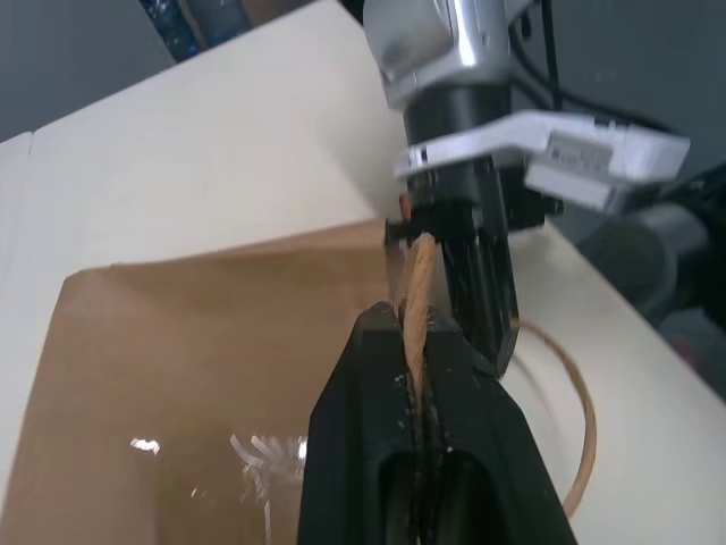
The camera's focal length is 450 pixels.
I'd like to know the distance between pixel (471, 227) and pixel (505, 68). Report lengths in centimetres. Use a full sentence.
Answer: The straight-line distance between pixel (471, 227) and pixel (505, 68) is 6.8 cm.
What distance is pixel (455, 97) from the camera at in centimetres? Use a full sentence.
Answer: Pixel (455, 97) appears at a camera distance of 18.4 cm.
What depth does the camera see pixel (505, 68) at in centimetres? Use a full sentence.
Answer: Pixel (505, 68) lies at roughly 18.4 cm from the camera.
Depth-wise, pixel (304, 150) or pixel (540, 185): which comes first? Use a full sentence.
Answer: Out of pixel (304, 150) and pixel (540, 185), closest to the camera is pixel (540, 185).
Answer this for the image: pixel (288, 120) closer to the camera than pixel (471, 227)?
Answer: no
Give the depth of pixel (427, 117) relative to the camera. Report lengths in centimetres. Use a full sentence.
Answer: Pixel (427, 117) appears at a camera distance of 19.2 cm.
